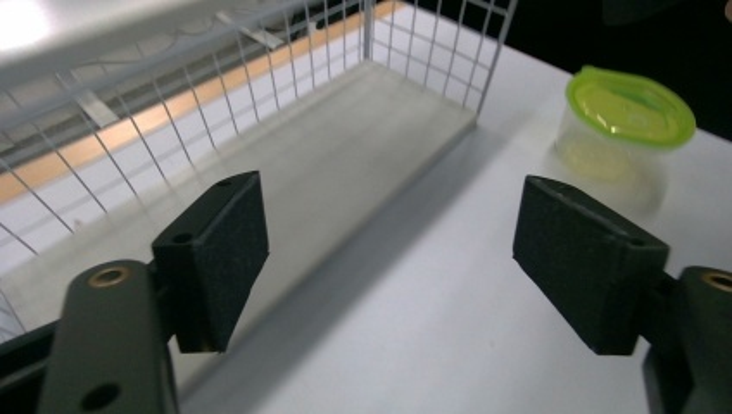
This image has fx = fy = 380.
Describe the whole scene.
Two black gripper jaws are spread apart over a white surface. On the left is a wire-sided rack with a flat, pale base, and at the upper right sits a clear container with a bright green lid. The background at the top right is dark.
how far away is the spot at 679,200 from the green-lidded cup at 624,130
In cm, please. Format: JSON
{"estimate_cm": 10.5}
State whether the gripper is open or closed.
Open
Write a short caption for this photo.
Gripper above a white tabletop
